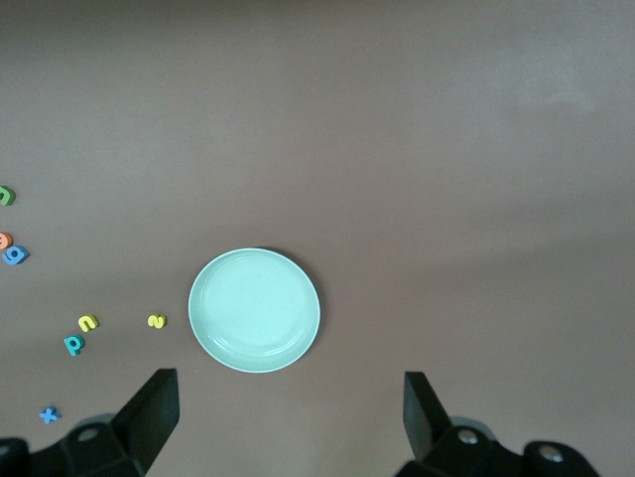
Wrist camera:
Say how far pixel 556,124 is from pixel 111,261. Measure in inches. around 26.9 inches
What is the distance between the camera and pixel 468,115, in inches? around 20.9 inches
Is pixel 432,347 more than 20 inches from where the picture was taken? yes
What's the camera's distance to pixel 445,365, in inches? around 23.8 inches
What's the straight distance from pixel 468,115 over to pixel 432,347, in inches? around 13.7 inches
Depth estimate for pixel 111,261, please. Measure in inches. around 23.3 inches
Does pixel 556,124 sit beyond the 30 inches mark from the camera? no
Guess how far pixel 469,308 is from the lens. Measure in inches. around 23.0 inches
